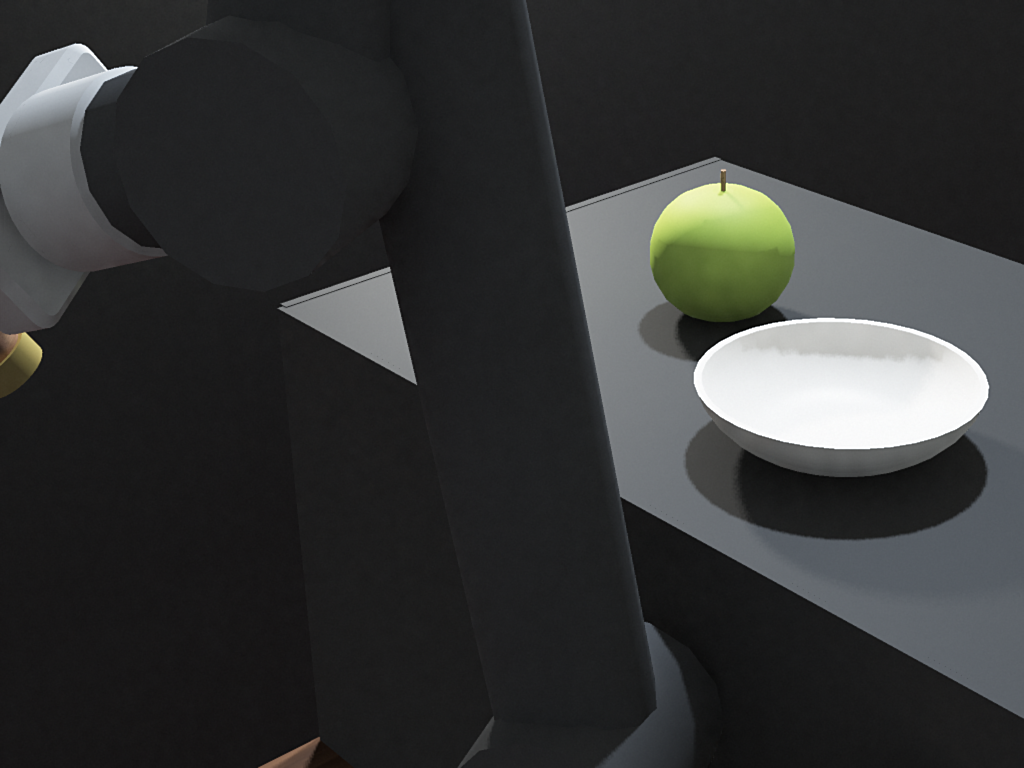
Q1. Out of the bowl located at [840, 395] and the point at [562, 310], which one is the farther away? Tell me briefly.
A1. The bowl located at [840, 395].

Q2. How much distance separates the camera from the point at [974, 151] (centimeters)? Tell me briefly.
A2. I'd estimate 163.6cm.

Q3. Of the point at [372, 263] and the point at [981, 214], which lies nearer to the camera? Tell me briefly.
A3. The point at [372, 263] is nearer the lens.

